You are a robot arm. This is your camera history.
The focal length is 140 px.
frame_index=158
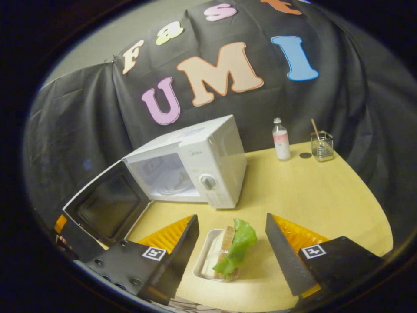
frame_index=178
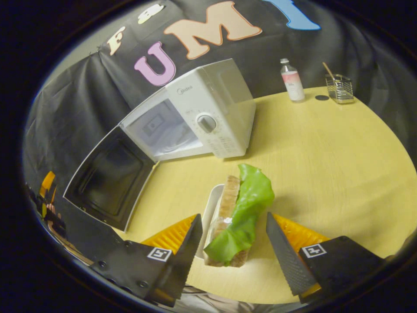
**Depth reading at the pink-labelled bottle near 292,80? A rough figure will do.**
Roughly 319 mm.

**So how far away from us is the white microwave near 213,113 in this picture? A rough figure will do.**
Close to 253 mm.

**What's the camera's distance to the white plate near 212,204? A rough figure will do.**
Maybe 249 mm.

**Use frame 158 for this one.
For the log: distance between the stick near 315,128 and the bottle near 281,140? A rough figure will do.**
About 165 mm.

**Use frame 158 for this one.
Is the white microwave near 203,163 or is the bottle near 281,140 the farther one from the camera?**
The bottle sits farther back.

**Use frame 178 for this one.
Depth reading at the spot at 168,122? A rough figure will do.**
Maybe 444 mm.

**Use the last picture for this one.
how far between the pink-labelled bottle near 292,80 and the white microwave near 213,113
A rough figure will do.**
~318 mm

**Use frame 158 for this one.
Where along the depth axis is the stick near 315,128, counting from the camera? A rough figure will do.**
Roughly 420 mm from the viewpoint.

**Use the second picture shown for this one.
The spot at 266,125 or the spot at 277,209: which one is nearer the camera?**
The spot at 277,209 is nearer the lens.

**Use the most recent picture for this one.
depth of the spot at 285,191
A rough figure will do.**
Its depth is about 205 mm.

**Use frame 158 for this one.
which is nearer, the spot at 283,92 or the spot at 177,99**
The spot at 283,92 is closer to the camera.

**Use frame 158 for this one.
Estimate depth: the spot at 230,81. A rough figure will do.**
548 mm from the camera.

